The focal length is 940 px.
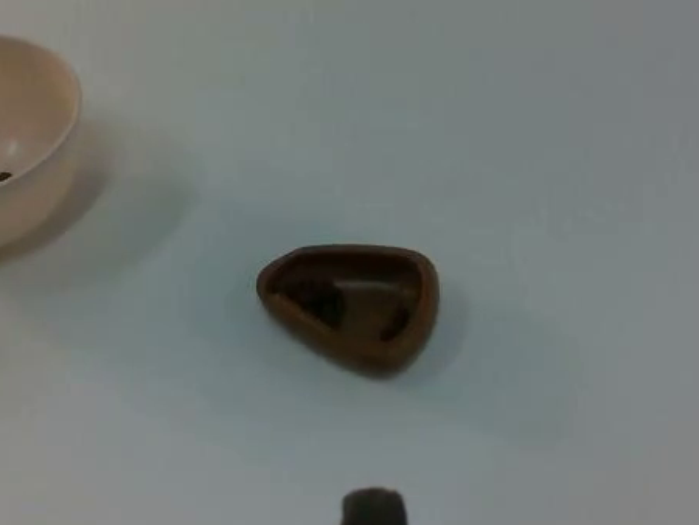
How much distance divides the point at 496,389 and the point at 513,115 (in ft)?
0.70

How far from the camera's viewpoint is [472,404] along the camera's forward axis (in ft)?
1.52

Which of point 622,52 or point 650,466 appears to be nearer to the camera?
point 650,466

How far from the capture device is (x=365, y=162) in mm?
585

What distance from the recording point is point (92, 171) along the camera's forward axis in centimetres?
58.6

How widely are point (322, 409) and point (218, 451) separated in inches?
2.15

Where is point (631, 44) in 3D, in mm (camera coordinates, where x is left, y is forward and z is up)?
(-190, 659, 148)

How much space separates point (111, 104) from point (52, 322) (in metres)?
0.19

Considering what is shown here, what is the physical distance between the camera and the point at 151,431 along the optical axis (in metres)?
0.46

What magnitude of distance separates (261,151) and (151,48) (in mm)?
139

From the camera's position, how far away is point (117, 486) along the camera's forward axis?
436 mm

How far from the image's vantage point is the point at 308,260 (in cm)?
50.5

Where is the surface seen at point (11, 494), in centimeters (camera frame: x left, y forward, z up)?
(15.7, 43.5, -10.8)

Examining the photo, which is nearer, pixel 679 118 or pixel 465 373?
pixel 465 373

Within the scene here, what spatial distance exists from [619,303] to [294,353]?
17.3cm

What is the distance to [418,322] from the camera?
47.0 cm

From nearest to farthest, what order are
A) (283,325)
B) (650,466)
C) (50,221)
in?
1. (650,466)
2. (283,325)
3. (50,221)

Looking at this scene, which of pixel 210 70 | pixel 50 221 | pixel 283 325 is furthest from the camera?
pixel 210 70

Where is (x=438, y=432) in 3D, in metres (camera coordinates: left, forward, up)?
(-0.043, 0.452, -0.082)

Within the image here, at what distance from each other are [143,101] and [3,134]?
0.307 ft

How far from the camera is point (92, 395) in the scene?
47.2cm

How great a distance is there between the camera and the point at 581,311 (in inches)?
19.72
